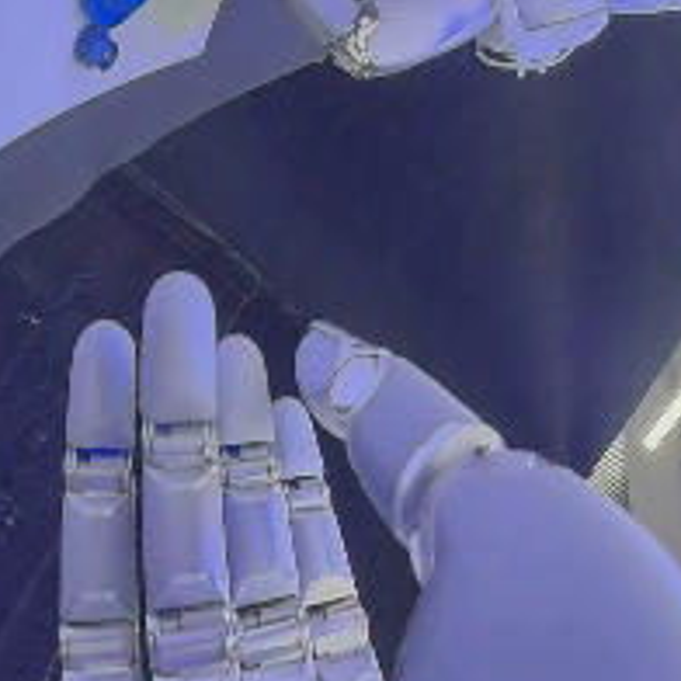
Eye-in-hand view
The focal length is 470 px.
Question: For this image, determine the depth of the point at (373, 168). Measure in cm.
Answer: ~93.0 centimetres

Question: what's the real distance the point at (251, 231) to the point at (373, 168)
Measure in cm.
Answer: ~25.9 centimetres

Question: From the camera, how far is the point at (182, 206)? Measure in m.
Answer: ~0.975 metres

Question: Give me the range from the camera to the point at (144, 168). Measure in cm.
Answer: ~94.7 centimetres

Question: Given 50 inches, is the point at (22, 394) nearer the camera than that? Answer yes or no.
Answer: yes

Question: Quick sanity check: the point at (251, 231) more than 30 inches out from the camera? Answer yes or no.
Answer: yes

